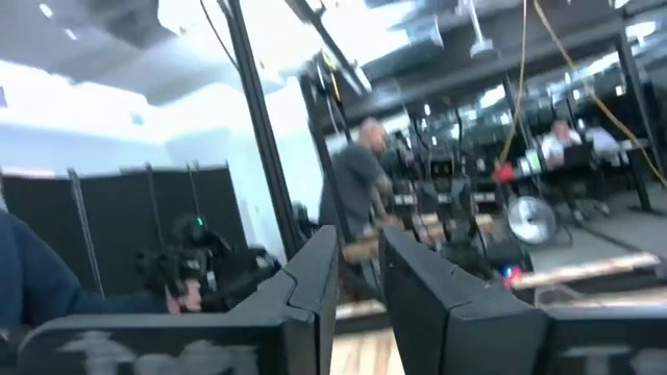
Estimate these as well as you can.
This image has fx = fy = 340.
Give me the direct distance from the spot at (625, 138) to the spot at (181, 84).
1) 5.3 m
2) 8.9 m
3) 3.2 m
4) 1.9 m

1) 5.3 m

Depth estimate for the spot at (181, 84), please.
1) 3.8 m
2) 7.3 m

1) 3.8 m

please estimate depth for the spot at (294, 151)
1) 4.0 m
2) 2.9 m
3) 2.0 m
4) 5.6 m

1) 4.0 m

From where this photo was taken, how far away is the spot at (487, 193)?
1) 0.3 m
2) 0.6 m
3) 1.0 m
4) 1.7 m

2) 0.6 m

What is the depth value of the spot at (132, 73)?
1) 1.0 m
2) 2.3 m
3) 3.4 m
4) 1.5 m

3) 3.4 m

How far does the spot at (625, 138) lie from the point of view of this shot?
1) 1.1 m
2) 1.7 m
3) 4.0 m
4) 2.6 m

3) 4.0 m

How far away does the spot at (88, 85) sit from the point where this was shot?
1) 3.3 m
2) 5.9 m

1) 3.3 m

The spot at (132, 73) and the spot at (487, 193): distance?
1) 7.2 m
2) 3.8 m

2) 3.8 m

